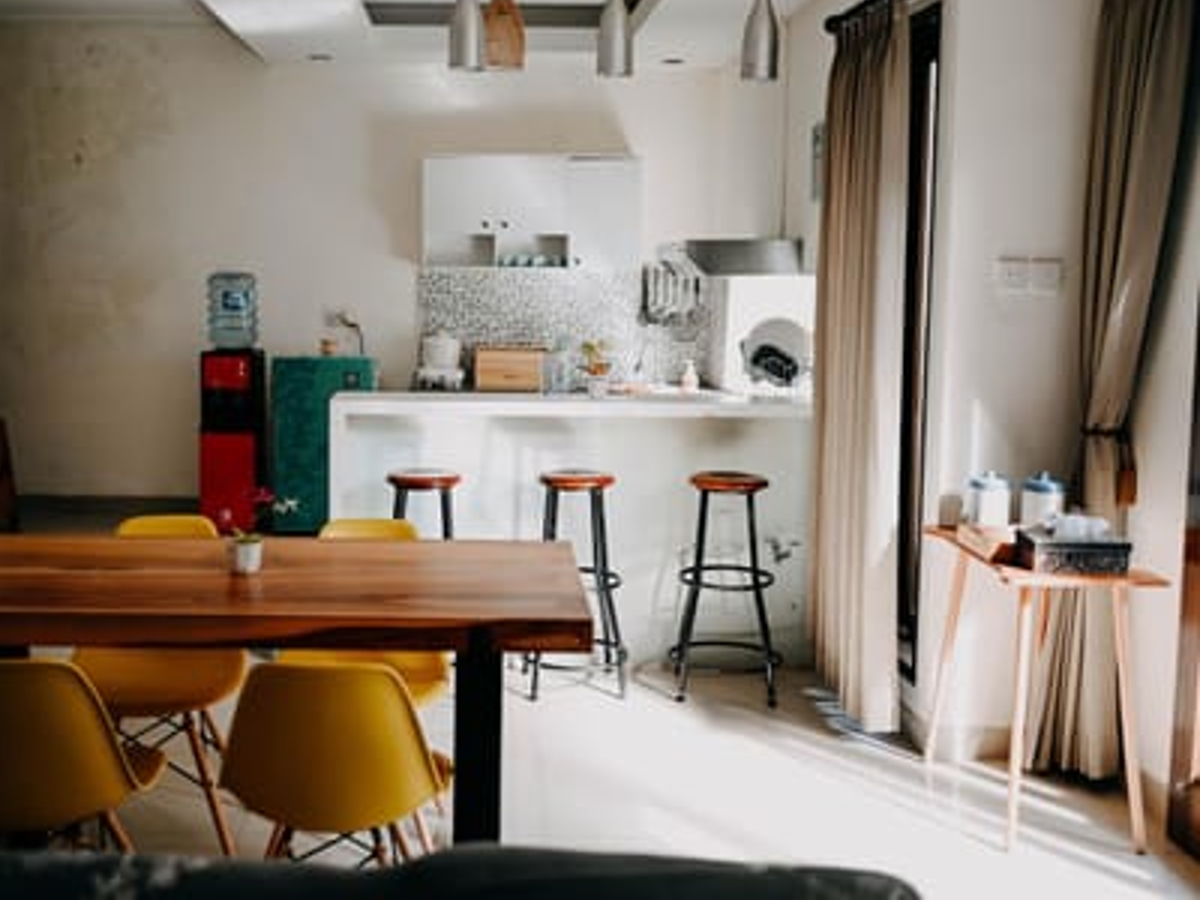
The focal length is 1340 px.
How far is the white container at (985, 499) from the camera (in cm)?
412.1
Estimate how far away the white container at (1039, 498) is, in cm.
401.6
